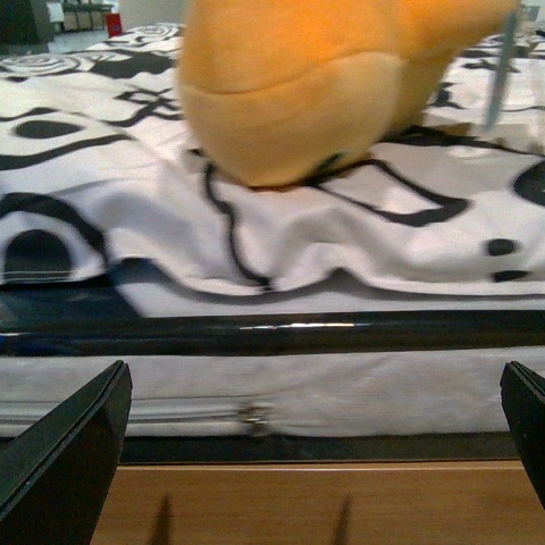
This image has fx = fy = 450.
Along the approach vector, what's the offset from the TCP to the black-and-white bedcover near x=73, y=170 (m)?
roughly 0.132 meters
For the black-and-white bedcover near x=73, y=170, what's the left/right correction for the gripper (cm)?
left by 10.4 centimeters
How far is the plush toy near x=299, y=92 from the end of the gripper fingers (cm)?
roughly 13.1 centimeters
